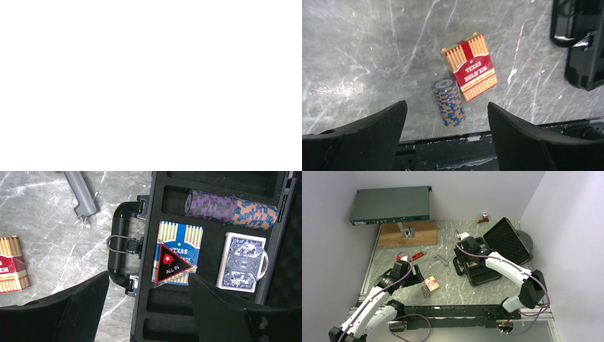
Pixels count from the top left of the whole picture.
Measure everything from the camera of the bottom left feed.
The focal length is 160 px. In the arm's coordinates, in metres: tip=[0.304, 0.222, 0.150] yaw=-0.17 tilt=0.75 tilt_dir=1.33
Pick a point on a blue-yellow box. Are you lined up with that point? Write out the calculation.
Blue-yellow box: at (179, 233)
Where the gripper would land if lowered vertically: (146, 261)
Gap right in the image ≈ 0.049 m
Gap up in the image ≈ 0.042 m
Image right, in the arm's axes = (cos(yaw), sin(yaw)) = (cos(-0.17), sin(-0.17)) = (0.986, -0.169)
Image up, in the arm's axes = (-sin(yaw), cos(yaw)) = (0.169, 0.986)
Move = gap right × image right + gap up × image up = 0.049 × (0.986, -0.169) + 0.042 × (0.169, 0.986) = (0.055, 0.033) m
Target = tip + move = (0.304, 0.222) + (0.055, 0.033) = (0.359, 0.255) m
Length of the move = √(0.055² + 0.033²) = 0.064 m
Lined up (within 0.02 m)? 0.064 ≥ 0.02, so no
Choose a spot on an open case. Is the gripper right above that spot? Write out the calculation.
Open case: at (158, 210)
Where the gripper would land if lowered vertically: (146, 261)
Gap right in the image ≈ 0.019 m
Gap up in the image ≈ 0.075 m
Image right, in the arm's axes = (cos(yaw), sin(yaw)) = (cos(-0.17), sin(-0.17)) = (0.986, -0.169)
Image up, in the arm's axes = (-sin(yaw), cos(yaw)) = (0.169, 0.986)
Move = gap right × image right + gap up × image up = 0.019 × (0.986, -0.169) + 0.075 × (0.169, 0.986) = (0.031, 0.071) m
Target = tip + move = (0.304, 0.222) + (0.031, 0.071) = (0.335, 0.293) m
Length of the move = √(0.031² + 0.071²) = 0.077 m
Lined up (within 0.02 m)? 0.077 ≥ 0.02, so no
